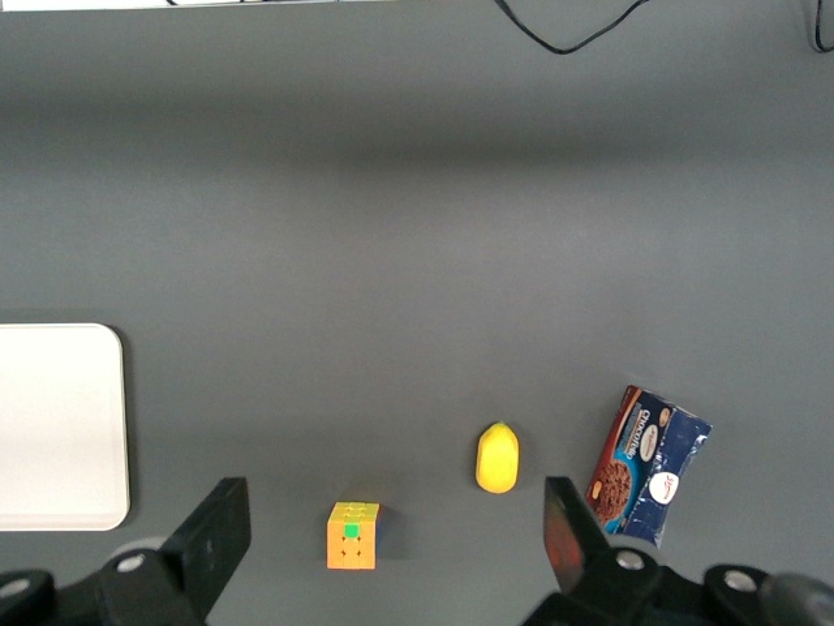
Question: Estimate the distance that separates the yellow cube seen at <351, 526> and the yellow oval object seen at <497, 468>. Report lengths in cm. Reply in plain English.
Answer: roughly 17.5 cm

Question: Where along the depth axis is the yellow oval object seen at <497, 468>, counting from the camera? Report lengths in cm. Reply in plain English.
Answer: I'd estimate 58.1 cm.

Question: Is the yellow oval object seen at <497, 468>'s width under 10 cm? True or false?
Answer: true

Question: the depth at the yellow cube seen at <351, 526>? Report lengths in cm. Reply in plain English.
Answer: Approximately 57.9 cm.

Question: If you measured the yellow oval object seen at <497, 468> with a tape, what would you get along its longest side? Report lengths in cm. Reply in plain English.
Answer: 7.9 cm.

